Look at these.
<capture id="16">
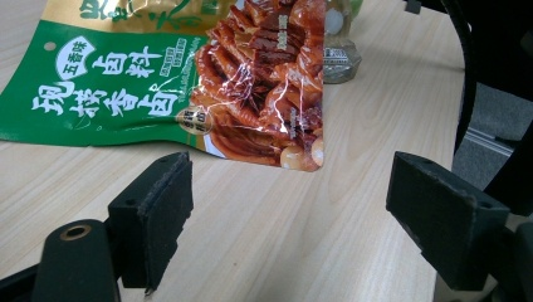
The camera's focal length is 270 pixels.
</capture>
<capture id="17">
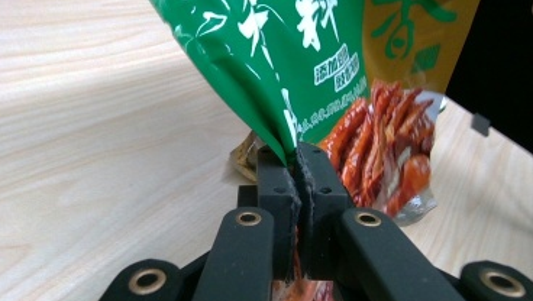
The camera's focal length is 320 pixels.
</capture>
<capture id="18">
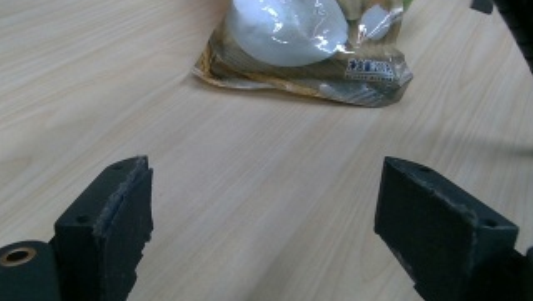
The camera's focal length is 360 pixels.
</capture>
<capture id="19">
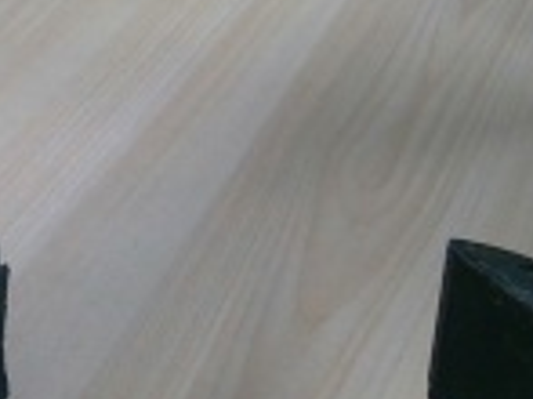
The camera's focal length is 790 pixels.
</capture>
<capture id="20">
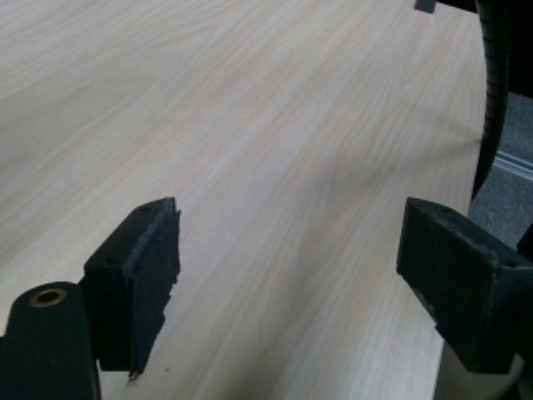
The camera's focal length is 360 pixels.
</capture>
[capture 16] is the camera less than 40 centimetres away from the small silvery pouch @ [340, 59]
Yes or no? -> Yes
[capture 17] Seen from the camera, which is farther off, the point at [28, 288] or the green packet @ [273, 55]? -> point at [28, 288]
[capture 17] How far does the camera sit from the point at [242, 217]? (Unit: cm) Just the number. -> 7.1
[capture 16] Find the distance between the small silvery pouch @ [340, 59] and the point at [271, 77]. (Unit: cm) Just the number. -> 7.9
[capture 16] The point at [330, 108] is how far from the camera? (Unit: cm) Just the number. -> 23.5
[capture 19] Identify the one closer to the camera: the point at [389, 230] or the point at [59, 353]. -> point at [59, 353]
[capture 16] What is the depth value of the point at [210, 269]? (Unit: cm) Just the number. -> 14.2
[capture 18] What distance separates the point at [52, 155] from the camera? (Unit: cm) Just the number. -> 18.2
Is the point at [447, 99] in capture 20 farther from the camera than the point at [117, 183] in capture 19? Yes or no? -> Yes
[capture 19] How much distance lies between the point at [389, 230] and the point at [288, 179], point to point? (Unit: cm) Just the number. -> 3.1
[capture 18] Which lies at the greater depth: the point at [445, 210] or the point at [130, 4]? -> point at [130, 4]
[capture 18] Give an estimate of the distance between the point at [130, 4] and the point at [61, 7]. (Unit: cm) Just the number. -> 5.4
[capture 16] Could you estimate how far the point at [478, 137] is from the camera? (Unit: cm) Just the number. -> 120.5
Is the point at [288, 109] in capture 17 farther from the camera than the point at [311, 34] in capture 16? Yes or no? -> No
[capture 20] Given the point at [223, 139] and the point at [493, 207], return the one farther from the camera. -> point at [493, 207]
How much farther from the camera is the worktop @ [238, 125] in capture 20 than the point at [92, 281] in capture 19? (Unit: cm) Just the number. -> 4.9
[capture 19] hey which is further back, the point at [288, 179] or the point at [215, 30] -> point at [215, 30]
